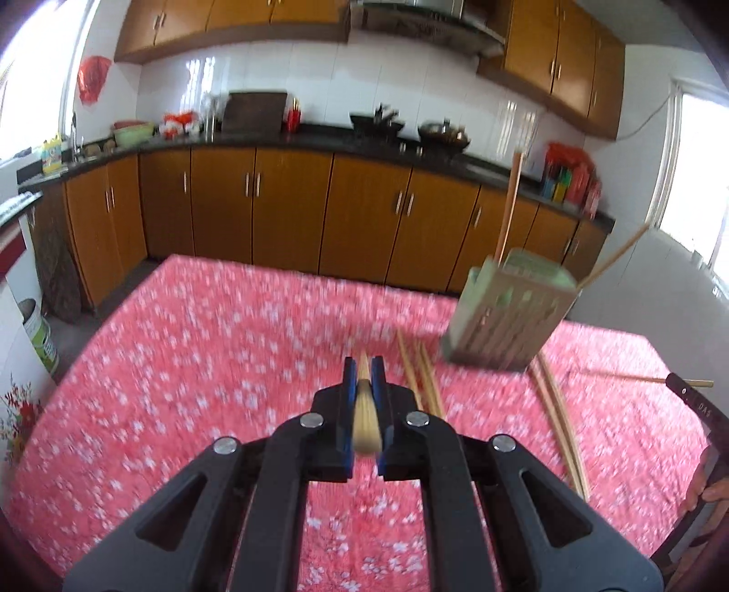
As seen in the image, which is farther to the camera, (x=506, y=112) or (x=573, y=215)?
(x=506, y=112)

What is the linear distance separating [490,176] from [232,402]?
5.310 ft

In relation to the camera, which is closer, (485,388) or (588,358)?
(485,388)

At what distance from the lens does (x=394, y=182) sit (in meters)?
1.28

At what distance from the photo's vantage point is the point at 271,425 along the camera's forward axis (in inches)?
8.81

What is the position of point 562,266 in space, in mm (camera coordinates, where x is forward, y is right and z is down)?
(1553, 1355, -214)

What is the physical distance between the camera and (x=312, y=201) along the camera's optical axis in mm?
1315

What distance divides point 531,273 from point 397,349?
19.8cm

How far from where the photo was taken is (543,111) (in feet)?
4.75

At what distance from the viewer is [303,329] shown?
337 millimetres

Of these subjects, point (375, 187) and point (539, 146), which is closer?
point (375, 187)

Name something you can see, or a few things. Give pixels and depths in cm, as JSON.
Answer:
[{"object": "bamboo chopstick", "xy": [366, 421], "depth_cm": 11.2}, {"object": "grey perforated utensil holder", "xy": [510, 314], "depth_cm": 28.5}, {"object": "red floral tablecloth", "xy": [205, 364], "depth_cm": 25.8}]

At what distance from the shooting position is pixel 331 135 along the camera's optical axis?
1.54 m

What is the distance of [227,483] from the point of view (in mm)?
51

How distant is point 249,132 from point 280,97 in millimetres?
307

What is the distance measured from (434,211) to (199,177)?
1.25 metres

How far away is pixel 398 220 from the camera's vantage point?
1392 millimetres

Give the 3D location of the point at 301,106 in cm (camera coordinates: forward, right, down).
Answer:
(147.5, -39.9, -123.3)
